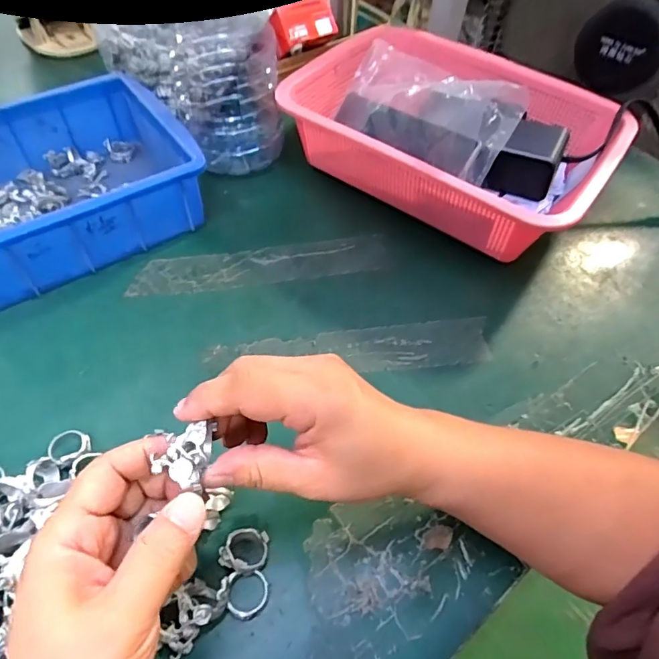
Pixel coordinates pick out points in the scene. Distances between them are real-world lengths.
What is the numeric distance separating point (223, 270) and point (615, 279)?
36.0 centimetres

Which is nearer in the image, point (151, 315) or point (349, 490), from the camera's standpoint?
point (349, 490)

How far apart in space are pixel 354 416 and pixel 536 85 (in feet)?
1.503

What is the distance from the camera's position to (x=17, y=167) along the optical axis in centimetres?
46.7

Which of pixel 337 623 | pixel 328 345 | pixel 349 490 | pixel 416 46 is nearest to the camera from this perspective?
pixel 349 490

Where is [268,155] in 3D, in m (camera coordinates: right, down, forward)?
(-0.065, -0.185, 0.504)

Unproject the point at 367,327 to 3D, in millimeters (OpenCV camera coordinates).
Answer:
(32, -2, 398)

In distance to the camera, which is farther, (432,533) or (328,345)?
(328,345)

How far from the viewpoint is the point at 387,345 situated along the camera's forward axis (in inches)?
15.22

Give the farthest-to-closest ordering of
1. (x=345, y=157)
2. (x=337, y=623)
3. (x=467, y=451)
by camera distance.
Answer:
(x=345, y=157) > (x=337, y=623) > (x=467, y=451)

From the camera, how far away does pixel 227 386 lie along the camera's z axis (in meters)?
0.216

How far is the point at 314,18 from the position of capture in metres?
0.506

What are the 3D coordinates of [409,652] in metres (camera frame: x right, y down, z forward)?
(0.045, 0.182, 0.267)

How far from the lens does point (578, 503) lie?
26.1 cm

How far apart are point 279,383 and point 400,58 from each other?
0.411 meters

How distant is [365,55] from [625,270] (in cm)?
33.8

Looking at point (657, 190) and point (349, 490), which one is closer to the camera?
point (349, 490)

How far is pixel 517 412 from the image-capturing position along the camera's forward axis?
35.8 cm

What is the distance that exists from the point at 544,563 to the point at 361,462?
0.136 m

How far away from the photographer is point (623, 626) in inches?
10.23

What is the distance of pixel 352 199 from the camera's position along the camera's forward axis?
0.499 m

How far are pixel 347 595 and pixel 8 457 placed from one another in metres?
0.243

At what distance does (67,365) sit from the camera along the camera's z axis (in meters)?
0.368
